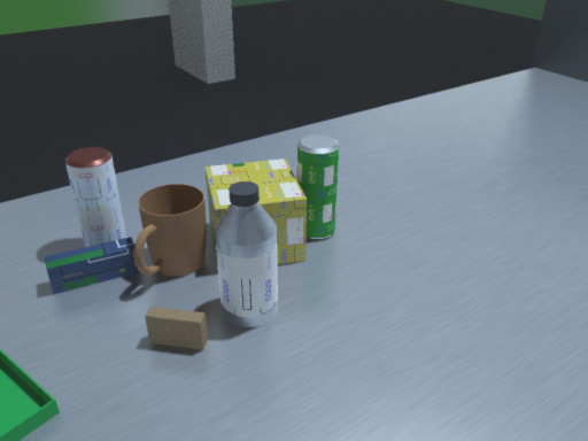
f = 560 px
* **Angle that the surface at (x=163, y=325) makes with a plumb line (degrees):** 0 deg
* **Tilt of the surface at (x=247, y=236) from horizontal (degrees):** 58 deg
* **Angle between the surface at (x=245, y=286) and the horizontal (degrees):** 90 deg
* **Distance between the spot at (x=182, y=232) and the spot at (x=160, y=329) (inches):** 4.9 in
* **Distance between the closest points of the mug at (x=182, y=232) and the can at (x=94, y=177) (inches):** 1.6 in
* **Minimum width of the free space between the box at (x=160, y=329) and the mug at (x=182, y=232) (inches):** 2.6 in
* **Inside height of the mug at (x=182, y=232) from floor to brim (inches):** 3.4 in
